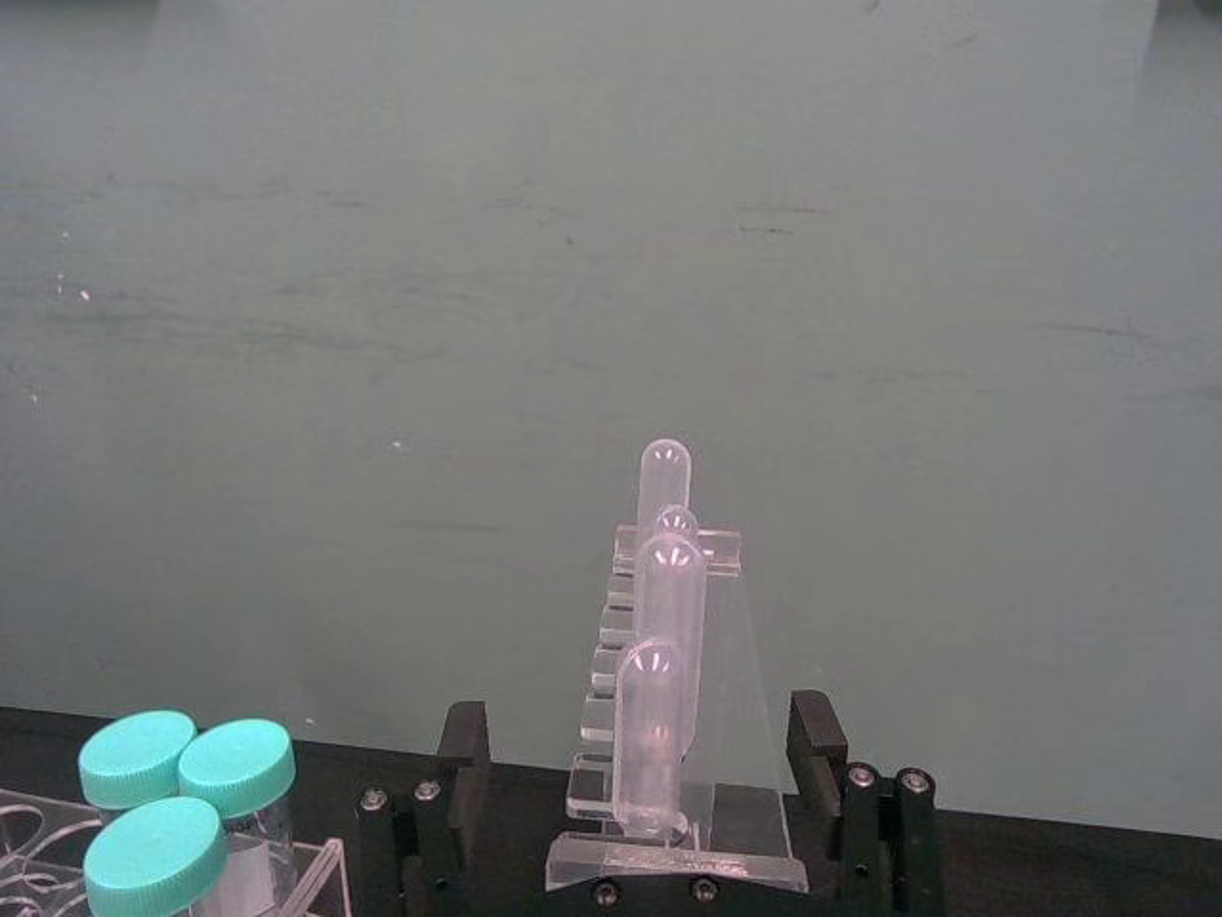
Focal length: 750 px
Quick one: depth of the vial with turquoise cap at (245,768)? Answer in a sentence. The depth of the vial with turquoise cap at (245,768) is 236 mm.
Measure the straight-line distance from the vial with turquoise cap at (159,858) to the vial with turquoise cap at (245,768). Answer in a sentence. The vial with turquoise cap at (159,858) and the vial with turquoise cap at (245,768) are 35 mm apart.
